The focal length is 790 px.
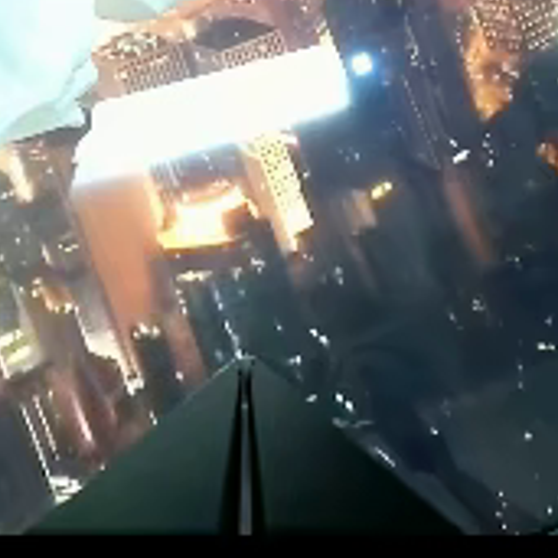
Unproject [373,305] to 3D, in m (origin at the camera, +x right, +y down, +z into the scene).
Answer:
(0.063, 0.017, 0.530)

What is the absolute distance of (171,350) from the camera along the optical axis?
49.1cm

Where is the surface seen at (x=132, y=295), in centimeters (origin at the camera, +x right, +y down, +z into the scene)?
(-9.3, 1.0, 49.1)

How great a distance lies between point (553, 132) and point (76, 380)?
0.383m

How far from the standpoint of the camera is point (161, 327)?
1.613ft

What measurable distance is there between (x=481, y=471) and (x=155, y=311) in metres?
0.239

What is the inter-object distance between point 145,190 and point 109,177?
2.5 cm

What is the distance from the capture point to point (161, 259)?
499 millimetres

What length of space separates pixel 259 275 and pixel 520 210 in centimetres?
19.8

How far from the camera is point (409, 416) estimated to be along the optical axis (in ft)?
1.715

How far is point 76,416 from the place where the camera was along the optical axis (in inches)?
18.47

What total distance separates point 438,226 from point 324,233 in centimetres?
8.3

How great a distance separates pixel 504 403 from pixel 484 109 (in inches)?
8.27

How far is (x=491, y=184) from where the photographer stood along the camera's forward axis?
56.8cm

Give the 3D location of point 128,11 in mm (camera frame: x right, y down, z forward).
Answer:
(-97, -174, 503)

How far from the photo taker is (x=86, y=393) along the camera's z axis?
0.473m

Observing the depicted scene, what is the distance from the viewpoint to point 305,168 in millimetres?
535

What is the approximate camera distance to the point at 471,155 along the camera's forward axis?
568 millimetres
